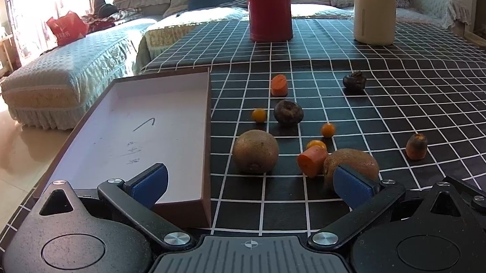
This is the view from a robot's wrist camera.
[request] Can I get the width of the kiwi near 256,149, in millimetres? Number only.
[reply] 49
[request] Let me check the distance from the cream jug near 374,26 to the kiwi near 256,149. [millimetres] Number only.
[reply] 532
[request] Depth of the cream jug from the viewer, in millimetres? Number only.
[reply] 597
